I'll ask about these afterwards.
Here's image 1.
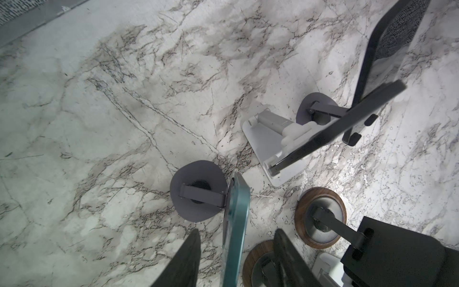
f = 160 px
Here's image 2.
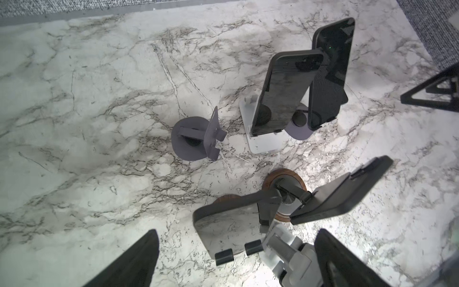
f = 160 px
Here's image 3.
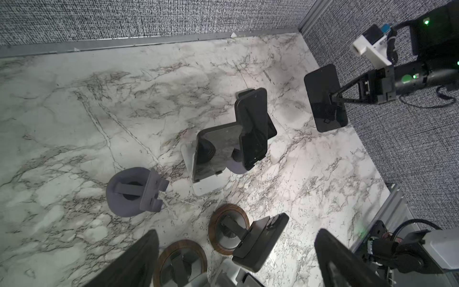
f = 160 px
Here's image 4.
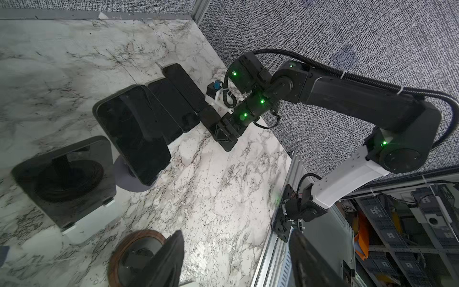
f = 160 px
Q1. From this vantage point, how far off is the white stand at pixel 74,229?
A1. Roughly 24.2 cm.

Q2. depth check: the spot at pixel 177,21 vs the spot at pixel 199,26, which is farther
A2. The spot at pixel 199,26.

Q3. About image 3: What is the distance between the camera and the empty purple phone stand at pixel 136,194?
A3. Roughly 28.1 cm.

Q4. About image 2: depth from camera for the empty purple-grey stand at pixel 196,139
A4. Roughly 31.2 cm.

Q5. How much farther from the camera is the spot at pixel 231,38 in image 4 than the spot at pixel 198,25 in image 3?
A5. 20.8 cm.

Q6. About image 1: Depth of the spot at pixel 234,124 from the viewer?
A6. Roughly 25.4 cm.

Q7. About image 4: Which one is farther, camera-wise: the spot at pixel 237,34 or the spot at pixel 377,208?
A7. The spot at pixel 377,208.

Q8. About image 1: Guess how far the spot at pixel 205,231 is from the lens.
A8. Roughly 24.4 cm.

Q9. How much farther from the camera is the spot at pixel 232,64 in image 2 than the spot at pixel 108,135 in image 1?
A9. 14.3 cm.

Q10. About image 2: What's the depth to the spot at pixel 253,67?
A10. Roughly 37.5 cm.

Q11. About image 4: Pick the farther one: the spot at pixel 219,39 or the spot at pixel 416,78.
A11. The spot at pixel 219,39.

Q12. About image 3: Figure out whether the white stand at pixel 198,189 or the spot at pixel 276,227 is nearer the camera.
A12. The spot at pixel 276,227.

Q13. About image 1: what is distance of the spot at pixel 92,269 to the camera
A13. Roughly 21.9 cm.

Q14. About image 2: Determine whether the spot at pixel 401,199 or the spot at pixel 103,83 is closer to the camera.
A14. The spot at pixel 103,83.

